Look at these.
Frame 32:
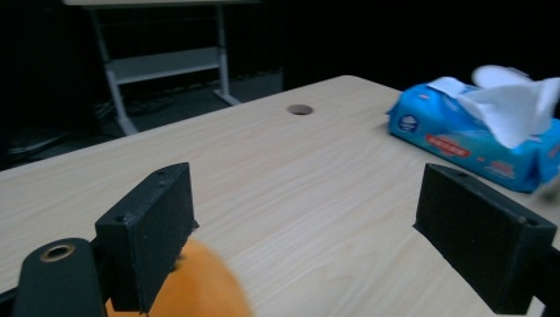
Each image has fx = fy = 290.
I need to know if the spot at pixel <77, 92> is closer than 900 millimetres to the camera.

No

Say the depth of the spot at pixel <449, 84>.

422 millimetres

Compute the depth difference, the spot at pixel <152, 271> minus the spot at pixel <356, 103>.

-490 millimetres

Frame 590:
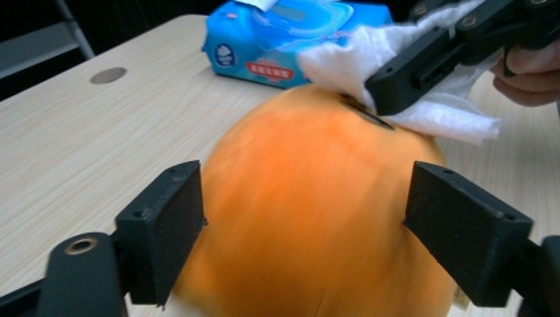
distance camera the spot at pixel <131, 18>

1814 millimetres

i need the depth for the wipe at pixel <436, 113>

128 millimetres

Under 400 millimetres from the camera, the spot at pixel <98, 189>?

Yes

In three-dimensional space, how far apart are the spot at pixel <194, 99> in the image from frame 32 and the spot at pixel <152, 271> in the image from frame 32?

2283 millimetres

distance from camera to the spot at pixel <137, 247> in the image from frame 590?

62 millimetres

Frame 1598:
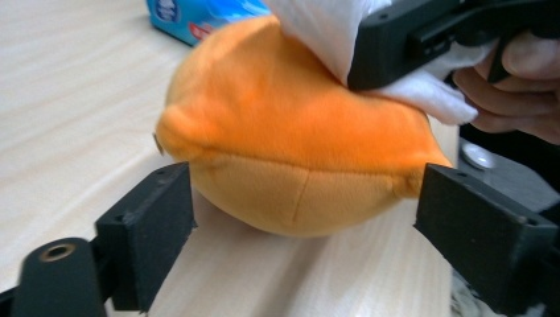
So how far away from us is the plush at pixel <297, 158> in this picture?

107 millimetres

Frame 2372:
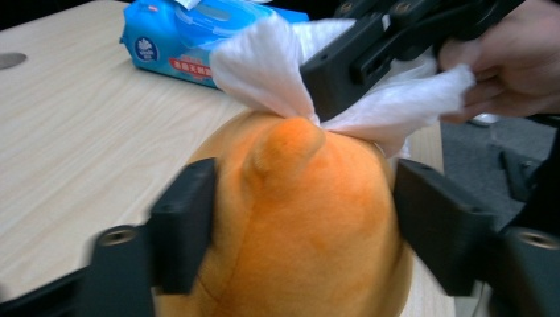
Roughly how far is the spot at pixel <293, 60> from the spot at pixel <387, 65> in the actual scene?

39 millimetres

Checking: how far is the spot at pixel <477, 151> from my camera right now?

1235 millimetres

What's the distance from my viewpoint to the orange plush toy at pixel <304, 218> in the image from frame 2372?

79 millimetres

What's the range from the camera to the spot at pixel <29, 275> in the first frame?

52 millimetres

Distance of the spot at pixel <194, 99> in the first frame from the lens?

2213 millimetres

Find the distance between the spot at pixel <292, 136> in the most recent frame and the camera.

79 millimetres

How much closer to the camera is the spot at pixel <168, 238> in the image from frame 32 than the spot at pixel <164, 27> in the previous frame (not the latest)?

230 millimetres

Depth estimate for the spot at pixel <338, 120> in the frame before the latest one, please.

104 millimetres

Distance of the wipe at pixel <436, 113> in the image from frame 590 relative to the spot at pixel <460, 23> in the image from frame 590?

37 millimetres

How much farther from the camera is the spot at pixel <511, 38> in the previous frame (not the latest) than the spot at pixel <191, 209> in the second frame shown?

24 millimetres

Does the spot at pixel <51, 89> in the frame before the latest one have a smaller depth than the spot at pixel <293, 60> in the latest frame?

No

